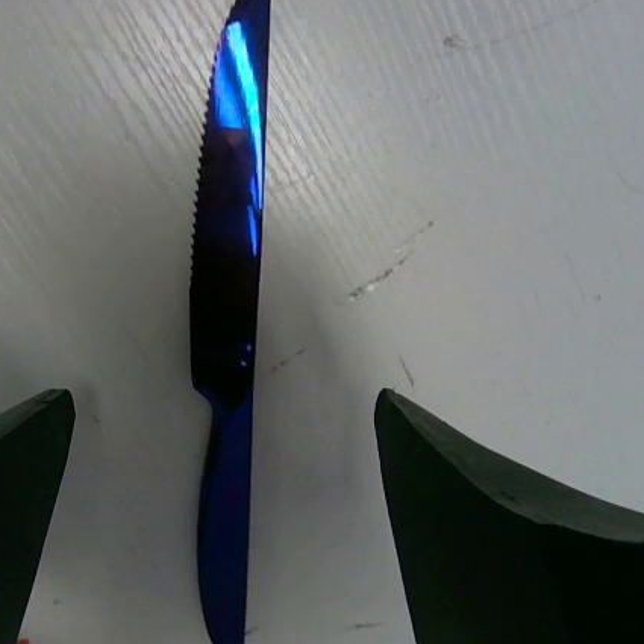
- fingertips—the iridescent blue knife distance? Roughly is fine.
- Around 4 centimeters to the iridescent blue knife.
